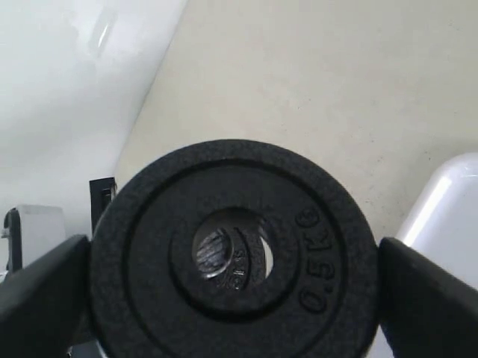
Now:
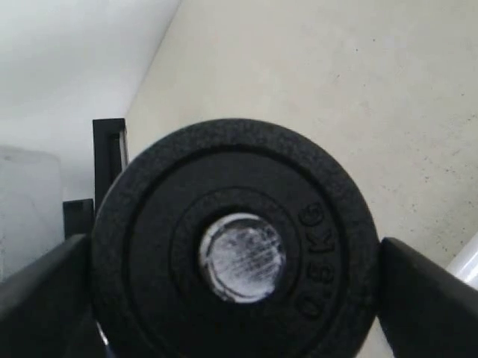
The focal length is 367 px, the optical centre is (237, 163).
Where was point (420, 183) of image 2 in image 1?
hidden
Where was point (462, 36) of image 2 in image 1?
[370, 95]
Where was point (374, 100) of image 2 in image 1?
[313, 148]
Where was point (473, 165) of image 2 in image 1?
[384, 196]
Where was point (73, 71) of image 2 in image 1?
[63, 137]
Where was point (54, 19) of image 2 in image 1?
[44, 93]
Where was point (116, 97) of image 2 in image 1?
[102, 157]
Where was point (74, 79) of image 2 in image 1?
[63, 144]
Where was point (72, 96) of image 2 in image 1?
[62, 159]
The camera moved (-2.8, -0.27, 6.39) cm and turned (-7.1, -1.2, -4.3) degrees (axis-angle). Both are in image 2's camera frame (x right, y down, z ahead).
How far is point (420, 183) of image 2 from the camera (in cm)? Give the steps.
In image 1: hidden, so can't triangulate
Depth ≈ 27.3 cm
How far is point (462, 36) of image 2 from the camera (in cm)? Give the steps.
In image 1: (370, 95)
Lens distortion: small
Corrected for the turn = (370, 95) rotated by (7.1, 1.2, 4.3) degrees = (390, 57)
Shift in x = 390 - 462 = -72 px
Pixels from centre = 390 - 237 = 153 px
Depth = (focal length × move right - pixels from centre × move ahead) / shift = (367 × (-2.8) - 153 × 6.39) / (-72) = (-1027.6 - 977.67) / (-72) = -2005.27 / (-72) = 27.9 cm
